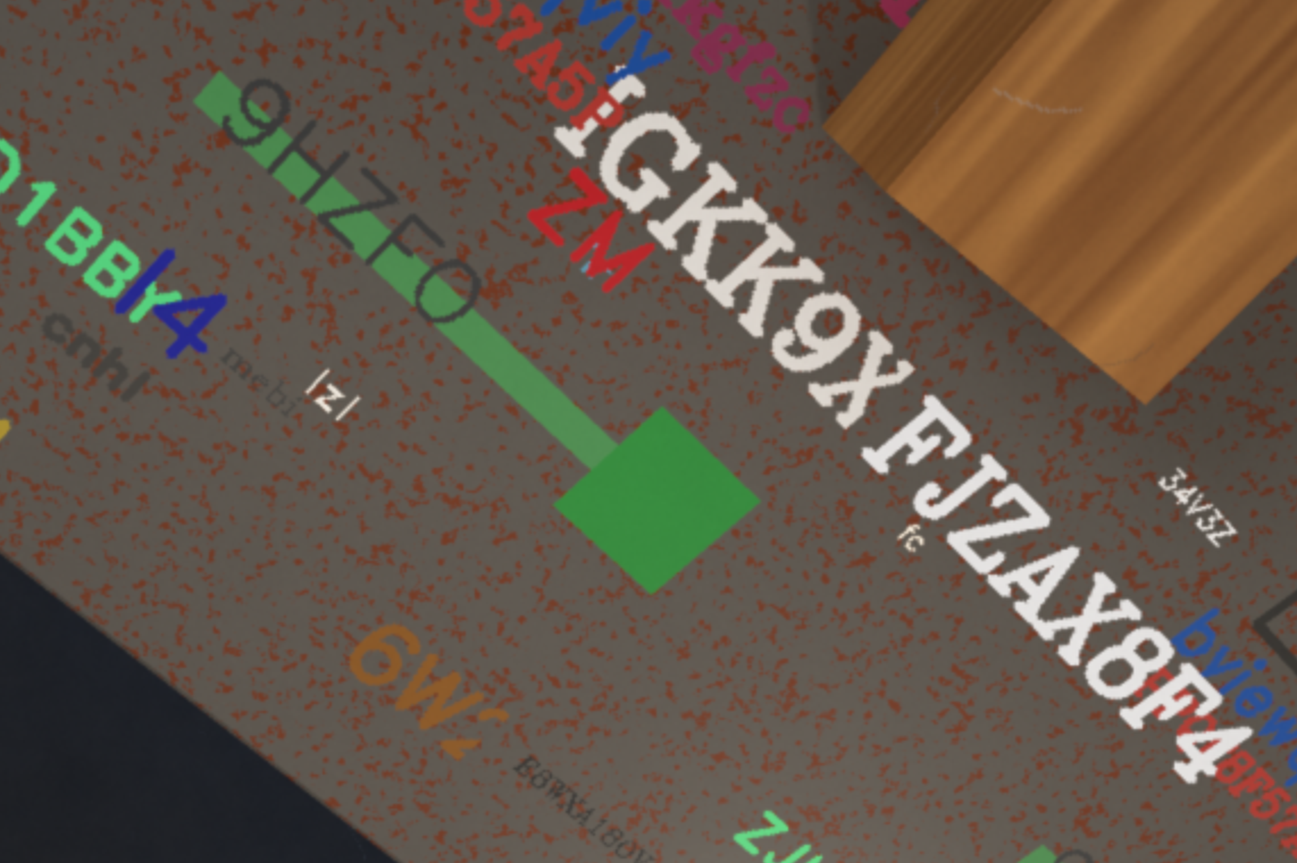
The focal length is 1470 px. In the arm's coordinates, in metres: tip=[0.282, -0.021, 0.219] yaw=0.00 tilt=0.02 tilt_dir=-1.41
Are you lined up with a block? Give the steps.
Block: pixel (1109, 114)
Going straight down, the gripper lands at: (600, 304)
Offset right in the image: about 0.054 m
Offset up in the image: about 0.033 m
Image right, in the arm's axes = (cos(yaw), sin(yaw)) = (cos(0.00), sin(0.00)) = (1.000, 0.000)
Image up, in the arm's axes = (-sin(yaw), cos(yaw)) = (0.000, 1.000)
Move = offset right * image right + offset up * image up = 0.054 * (1.000, 0.000) + 0.033 * (0.000, 1.000) = (0.054, 0.033) m
Target = tip + move = (0.282, -0.021) + (0.054, 0.033) = (0.336, 0.012) m
Distance to move = sqrt(0.054^2 + 0.033^2) = 0.063 m
Lined up (within 0.02 m)? 0.063 >= 0.02, so no
